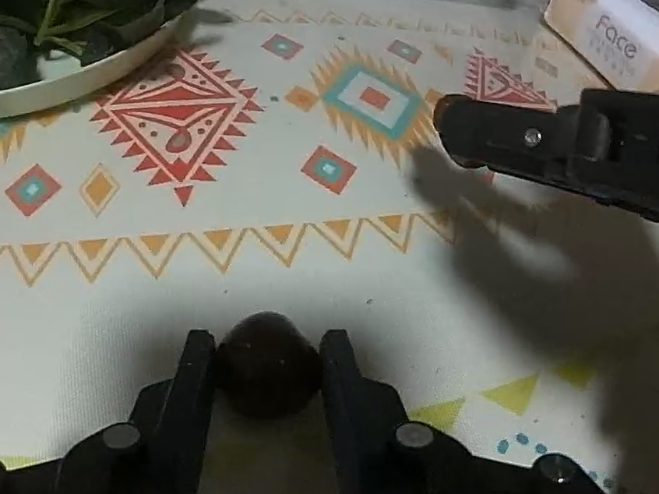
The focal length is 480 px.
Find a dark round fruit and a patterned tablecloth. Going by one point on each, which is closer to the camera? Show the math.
Dark round fruit: at (269, 376), depth ≈ 10.8 cm
Patterned tablecloth: at (86, 315), depth ≈ 13.5 cm
Comparison: 10.8 < 13.5
Closer: dark round fruit
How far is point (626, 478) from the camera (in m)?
0.11
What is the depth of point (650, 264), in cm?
17.4
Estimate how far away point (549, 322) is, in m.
0.15
